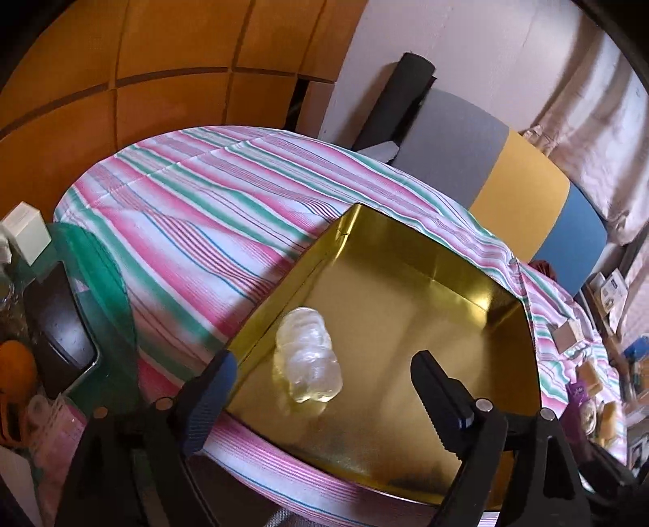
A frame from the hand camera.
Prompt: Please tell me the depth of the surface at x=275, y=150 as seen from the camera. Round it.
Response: 19 inches

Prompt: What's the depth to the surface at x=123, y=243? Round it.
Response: 8 inches

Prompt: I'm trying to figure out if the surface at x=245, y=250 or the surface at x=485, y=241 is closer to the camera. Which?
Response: the surface at x=245, y=250

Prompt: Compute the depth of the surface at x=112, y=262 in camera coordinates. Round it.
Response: 8 inches

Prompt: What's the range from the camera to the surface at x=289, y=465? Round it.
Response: 6 inches

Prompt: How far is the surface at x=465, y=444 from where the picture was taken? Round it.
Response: 2 inches

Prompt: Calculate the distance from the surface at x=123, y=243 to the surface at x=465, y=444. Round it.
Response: 13 inches

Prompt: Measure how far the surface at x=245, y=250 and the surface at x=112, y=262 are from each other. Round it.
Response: 6 inches

